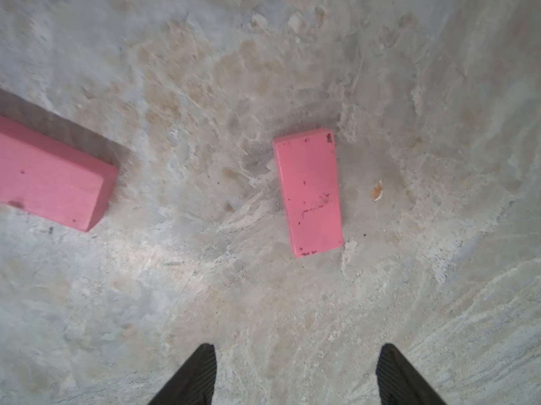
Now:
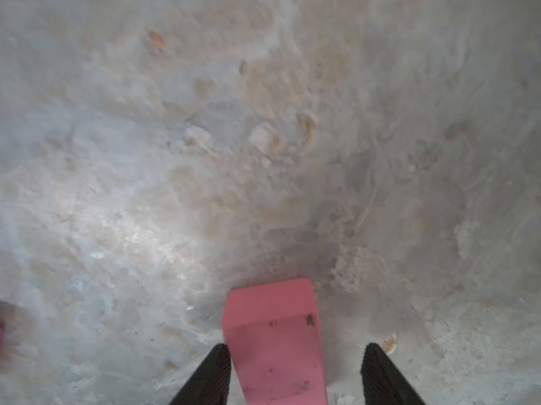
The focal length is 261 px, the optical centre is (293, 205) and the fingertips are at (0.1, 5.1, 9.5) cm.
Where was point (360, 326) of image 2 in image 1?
[357, 173]
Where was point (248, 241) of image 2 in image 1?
[285, 98]
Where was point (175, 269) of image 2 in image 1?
[238, 120]
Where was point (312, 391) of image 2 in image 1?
[330, 204]
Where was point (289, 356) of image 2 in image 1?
[317, 170]
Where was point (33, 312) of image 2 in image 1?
[141, 156]
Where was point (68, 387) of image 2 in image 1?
[154, 229]
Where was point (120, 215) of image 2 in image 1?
[208, 76]
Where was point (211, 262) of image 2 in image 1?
[261, 115]
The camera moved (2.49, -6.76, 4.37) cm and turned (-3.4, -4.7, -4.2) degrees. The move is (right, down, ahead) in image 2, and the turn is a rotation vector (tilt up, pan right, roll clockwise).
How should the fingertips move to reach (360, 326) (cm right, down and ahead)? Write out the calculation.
In image 1: (357, 173)
Lens distortion: small
Without the rotation = (357, 173) rotated by (3.4, 4.7, 4.2) degrees = (384, 162)
Shift in y = 162 - 326 = -164 px
Pixels from centre = 162 - 205 = -43 px
Depth = (focal length × move down - pixels from centre × move ahead) / shift = (261 × (-6.76) - (-43) × 4.37) / (-164) = (-1764.36 - (-187.91)) / (-164) = -1576.45 / (-164) = 9.6 cm
Right of the camera ≈ 2.4 cm
Down from the camera ≈ 4.1 cm
From the fingertips = (right, down, depth) - fingertips = (2.4, 4.1, 9.6) - (0.1, 5.1, 9.5) = (2.3, -1.0, 0.1) cm
Would closing now pinch that exact spot? maybe
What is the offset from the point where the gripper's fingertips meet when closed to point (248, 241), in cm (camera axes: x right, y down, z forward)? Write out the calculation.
In image 1: (285, 98)
Lens distortion: small, but non-square pixels can throw off triangulation
Estimated depth ≈ 8.3 cm
Right of the camera = (x - centre x) × depth / focal length = (248 - 293) × 8.3 / 261 = -1.4 cm
Down from the camera = (y - centre y) × depth / focal length = (241 - 205) × 8.3 / 261 = 1.1 cm
From the fingertips = (right, down, depth) - fingertips = (-1.4, 1.1, 8.3) - (0.1, 5.1, 9.5) = (-1.5, -4.0, -1.2) cm
Would closing now pinch that exact spot? no
